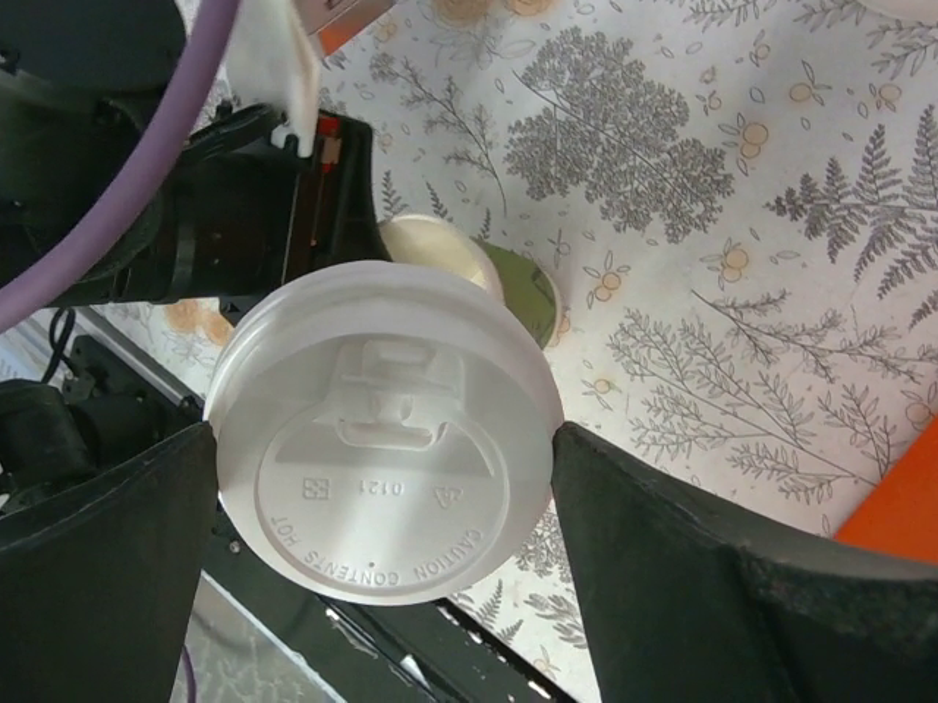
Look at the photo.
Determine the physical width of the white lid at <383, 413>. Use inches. Around 3.1 in.
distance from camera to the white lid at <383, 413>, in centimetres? Around 13.7 cm.
